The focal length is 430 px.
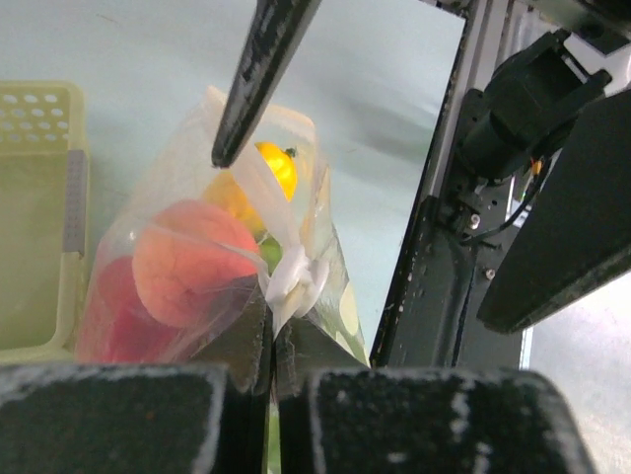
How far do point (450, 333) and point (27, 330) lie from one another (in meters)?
0.359

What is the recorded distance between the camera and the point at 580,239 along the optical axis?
0.108 metres

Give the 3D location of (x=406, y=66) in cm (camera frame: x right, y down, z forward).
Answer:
(11.0, -20.9, 52.9)

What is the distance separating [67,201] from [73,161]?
3.3 centimetres

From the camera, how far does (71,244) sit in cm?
26.9

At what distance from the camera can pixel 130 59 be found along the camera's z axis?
0.439 m

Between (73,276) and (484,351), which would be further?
(484,351)

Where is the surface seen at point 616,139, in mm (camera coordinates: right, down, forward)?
(78, -25, 117)

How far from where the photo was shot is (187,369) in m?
0.034

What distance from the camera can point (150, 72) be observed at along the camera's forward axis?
1.440ft

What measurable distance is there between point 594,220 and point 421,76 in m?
0.466

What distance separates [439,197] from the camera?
45.5 centimetres

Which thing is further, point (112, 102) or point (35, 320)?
point (112, 102)

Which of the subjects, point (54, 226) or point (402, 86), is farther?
point (402, 86)

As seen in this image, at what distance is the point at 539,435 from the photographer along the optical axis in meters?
0.032

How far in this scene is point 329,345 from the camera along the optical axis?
9.1 cm

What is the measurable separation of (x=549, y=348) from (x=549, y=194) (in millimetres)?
346

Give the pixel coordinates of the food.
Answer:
[180, 267]
